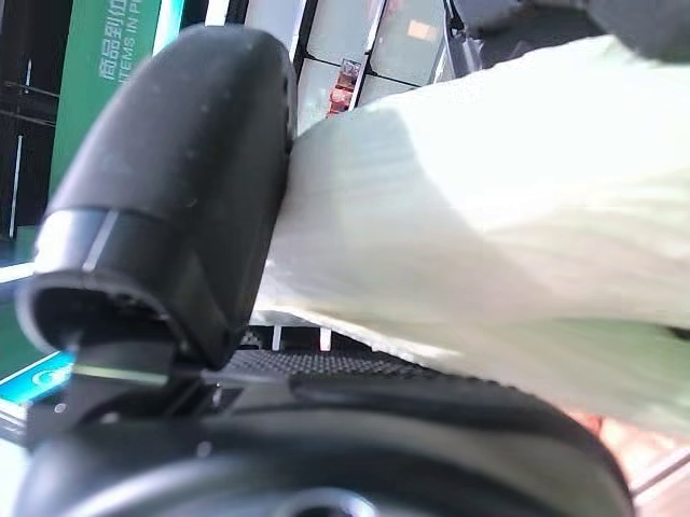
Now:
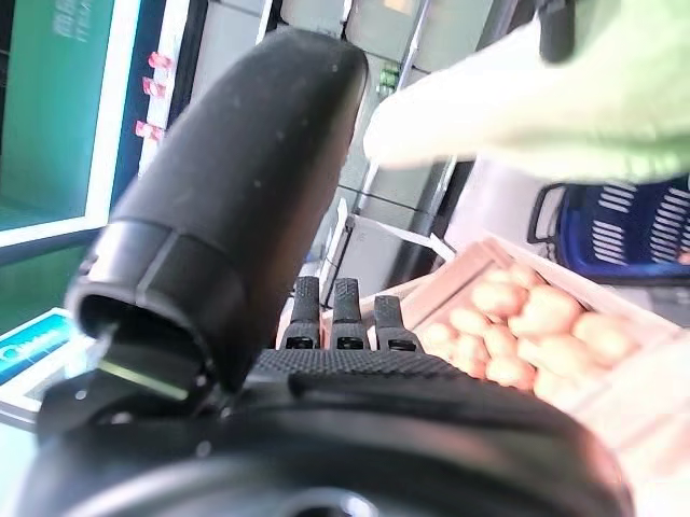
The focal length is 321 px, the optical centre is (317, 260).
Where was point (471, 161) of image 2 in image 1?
hidden
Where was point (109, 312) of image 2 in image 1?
on the gripper
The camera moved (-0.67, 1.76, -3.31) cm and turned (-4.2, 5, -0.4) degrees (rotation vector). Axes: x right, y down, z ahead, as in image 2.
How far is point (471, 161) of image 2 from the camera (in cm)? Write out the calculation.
Same point in image 1: hidden, so can't triangulate
Depth by eye ≈ 186.7 cm
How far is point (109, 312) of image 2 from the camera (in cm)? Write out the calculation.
Same point in image 1: it moves with the camera, so can't triangulate
Depth by eye ≈ 5.4 cm
